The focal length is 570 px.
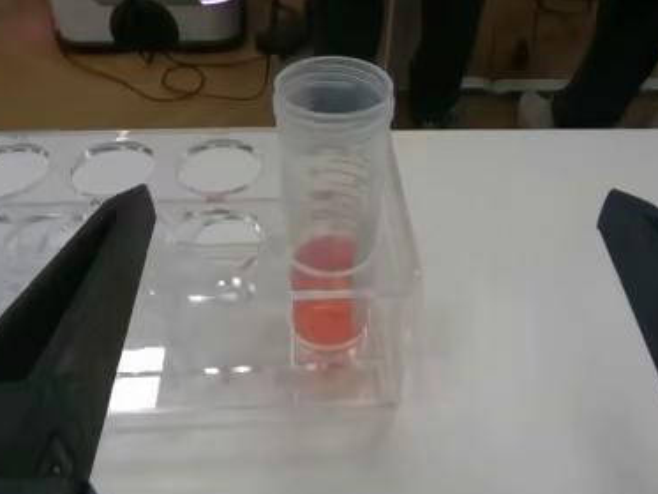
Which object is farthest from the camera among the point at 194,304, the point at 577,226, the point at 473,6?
the point at 473,6

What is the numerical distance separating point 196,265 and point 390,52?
1.46m

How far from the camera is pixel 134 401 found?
8.26 inches

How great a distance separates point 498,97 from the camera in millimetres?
1673

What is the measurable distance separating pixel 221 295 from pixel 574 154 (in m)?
0.21

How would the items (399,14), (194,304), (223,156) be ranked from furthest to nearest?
(399,14), (194,304), (223,156)

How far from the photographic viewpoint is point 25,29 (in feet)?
6.16

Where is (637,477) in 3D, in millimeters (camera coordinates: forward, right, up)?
(197, 107, -80)

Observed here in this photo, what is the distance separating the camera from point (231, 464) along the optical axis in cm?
19.6

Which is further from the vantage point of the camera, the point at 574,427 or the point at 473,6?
the point at 473,6

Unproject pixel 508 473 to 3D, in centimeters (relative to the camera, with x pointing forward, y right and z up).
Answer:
(19.7, 6.2, -7.8)

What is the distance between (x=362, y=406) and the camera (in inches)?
8.35

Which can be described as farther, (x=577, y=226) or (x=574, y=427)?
(x=577, y=226)

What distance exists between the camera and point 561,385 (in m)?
0.22

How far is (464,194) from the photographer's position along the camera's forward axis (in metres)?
0.29

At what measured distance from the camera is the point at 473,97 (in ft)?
5.48

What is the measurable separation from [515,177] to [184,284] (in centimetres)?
18.2

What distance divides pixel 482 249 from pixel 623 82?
1159 mm

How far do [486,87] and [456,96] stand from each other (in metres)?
0.32

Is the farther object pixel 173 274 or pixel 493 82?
pixel 493 82

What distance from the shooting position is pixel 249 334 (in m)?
0.23

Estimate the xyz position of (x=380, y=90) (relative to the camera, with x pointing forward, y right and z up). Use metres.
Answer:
(0.142, 0.013, 0.039)

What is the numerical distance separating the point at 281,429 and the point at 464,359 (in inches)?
3.04
